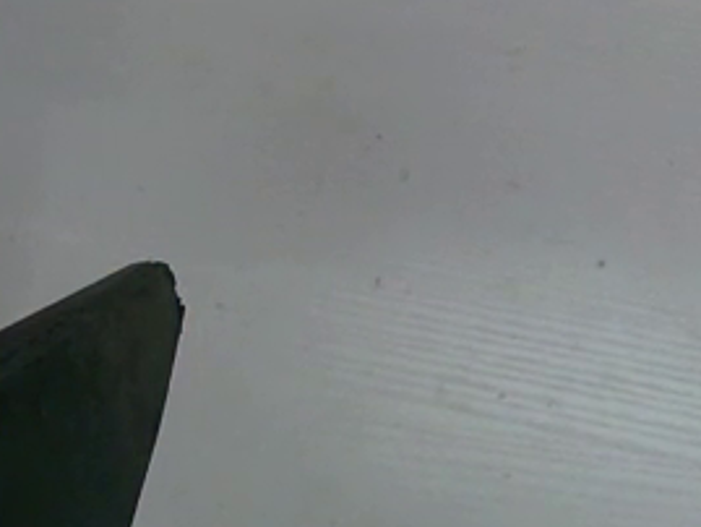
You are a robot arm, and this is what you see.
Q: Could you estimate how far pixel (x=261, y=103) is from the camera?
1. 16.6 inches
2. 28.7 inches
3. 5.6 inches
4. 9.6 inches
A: 1
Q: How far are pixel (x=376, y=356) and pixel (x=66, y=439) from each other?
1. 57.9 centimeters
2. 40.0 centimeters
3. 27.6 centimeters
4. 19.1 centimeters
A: 3
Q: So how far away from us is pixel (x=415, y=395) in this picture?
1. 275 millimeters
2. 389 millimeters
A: 2
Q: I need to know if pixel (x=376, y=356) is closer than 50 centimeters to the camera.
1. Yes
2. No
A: 1
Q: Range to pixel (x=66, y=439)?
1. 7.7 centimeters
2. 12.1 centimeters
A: 2
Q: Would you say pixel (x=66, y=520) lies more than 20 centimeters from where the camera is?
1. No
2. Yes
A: 1
